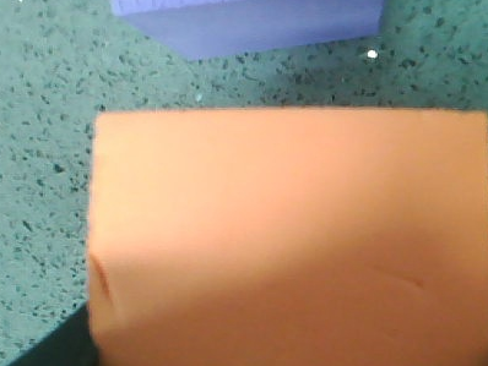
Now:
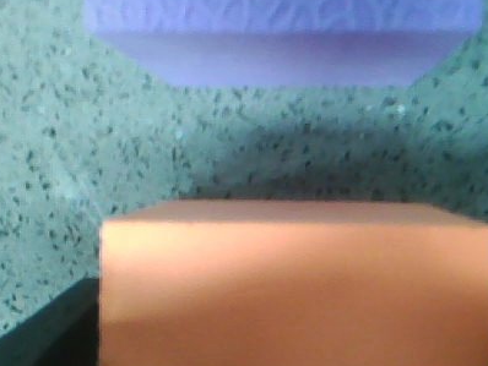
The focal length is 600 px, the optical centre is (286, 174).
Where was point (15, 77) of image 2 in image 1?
[69, 69]
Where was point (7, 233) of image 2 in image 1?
[77, 189]
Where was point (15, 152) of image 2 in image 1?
[76, 126]
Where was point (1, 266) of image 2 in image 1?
[75, 214]
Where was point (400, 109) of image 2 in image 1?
[371, 55]
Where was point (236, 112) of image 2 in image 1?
[241, 73]
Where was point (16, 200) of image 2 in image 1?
[81, 163]
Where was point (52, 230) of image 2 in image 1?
hidden
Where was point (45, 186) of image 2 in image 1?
hidden
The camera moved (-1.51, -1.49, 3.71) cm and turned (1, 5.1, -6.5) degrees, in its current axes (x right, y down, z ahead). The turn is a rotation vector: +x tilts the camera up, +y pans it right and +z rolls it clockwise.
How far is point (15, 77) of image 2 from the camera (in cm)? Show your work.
Same point in image 1: (69, 69)
Lens distortion: small
Without the rotation = (69, 69) rotated by (-1, -5.1, 6.5) degrees = (21, 48)
Parallax in y = 48 - 77 = -29 px
Pixels from centre = 48 - 174 = -126 px
Depth = (focal length * move down - pixels from centre * move ahead) / parallax = (600 * (-1.49) - (-126) * 3.71) / (-29) = (-894 - (-467.46)) / (-29) = -426.54 / (-29) = 14.7 cm
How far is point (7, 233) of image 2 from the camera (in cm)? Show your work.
Same point in image 1: (77, 189)
Lens distortion: small
Without the rotation = (77, 189) rotated by (-1, -5.1, 6.5) degrees = (14, 172)
Parallax in y = 172 - 233 = -61 px
Pixels from centre = 172 - 174 = -2 px
Depth = (focal length * move down - pixels from centre * move ahead) / parallax = (600 * (-1.49) - (-2) * 3.71) / (-61) = (-894 - (-7.42)) / (-61) = -886.58 / (-61) = 14.5 cm
